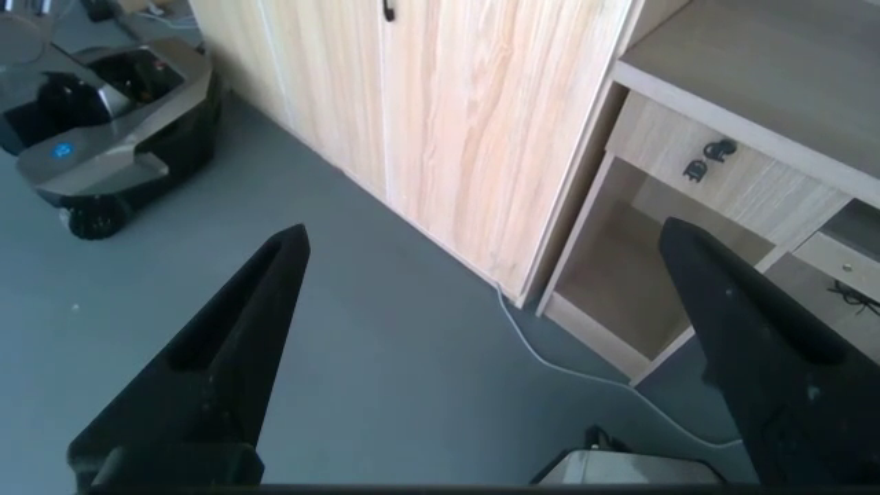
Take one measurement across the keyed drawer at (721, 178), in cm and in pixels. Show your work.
Real size ≈ 9.4 cm
Edges: (708, 205), (739, 143)
Size in the image = √((739 − 708)² + (205 − 143)²) = 69 px
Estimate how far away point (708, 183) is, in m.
0.61
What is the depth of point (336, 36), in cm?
89.6
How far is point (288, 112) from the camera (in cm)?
121.3
